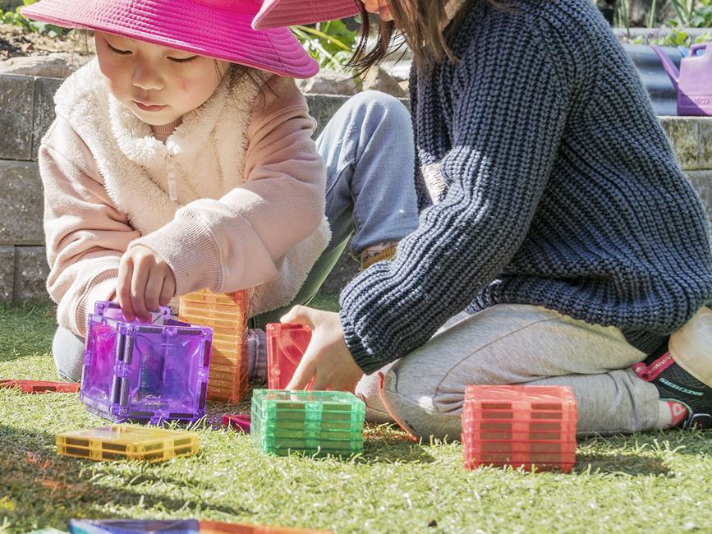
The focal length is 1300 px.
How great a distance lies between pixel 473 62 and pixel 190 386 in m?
0.72

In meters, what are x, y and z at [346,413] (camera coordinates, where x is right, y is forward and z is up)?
(-0.02, 1.95, -0.22)

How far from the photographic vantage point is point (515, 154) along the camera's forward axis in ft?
6.79

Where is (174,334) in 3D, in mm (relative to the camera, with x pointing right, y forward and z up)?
(-309, 2210, -116)

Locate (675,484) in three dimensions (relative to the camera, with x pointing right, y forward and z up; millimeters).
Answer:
(415, 1812, -284)

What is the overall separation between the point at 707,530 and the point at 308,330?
39.1 inches

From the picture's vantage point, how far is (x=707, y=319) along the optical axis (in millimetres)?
2313

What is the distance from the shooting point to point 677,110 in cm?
590

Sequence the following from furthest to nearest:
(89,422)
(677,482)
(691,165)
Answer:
(691,165)
(89,422)
(677,482)

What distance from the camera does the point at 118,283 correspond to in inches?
89.9

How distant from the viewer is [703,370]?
89.3 inches

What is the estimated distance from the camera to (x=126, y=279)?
2250 mm

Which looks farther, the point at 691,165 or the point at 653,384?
the point at 691,165

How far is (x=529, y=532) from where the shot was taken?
1.52 metres

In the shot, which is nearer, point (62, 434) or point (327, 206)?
point (62, 434)

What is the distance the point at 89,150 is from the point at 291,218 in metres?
0.45

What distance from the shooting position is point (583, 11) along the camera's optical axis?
7.21 ft

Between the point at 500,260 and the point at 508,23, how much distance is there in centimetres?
38

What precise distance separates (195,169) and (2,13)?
9.34 feet

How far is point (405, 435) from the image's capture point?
7.27ft

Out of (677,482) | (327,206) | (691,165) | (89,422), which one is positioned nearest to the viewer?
(677,482)

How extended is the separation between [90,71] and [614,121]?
108 centimetres

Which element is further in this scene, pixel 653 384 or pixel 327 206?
pixel 327 206
